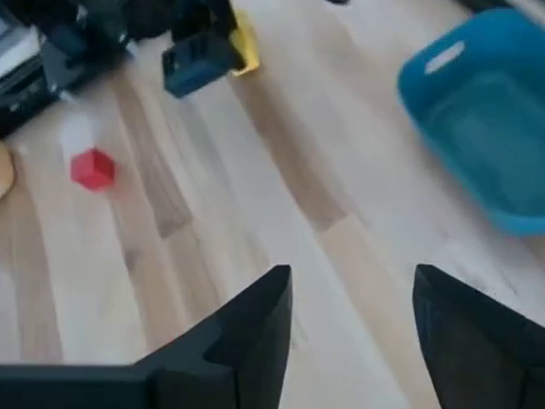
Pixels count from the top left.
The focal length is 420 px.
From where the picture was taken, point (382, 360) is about 28.3 cm away.
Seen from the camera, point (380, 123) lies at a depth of 36.5 cm.
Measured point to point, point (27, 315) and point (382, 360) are 36.4 cm apart.
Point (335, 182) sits 35.8 cm from the camera.
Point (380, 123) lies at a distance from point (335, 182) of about 6.8 cm.
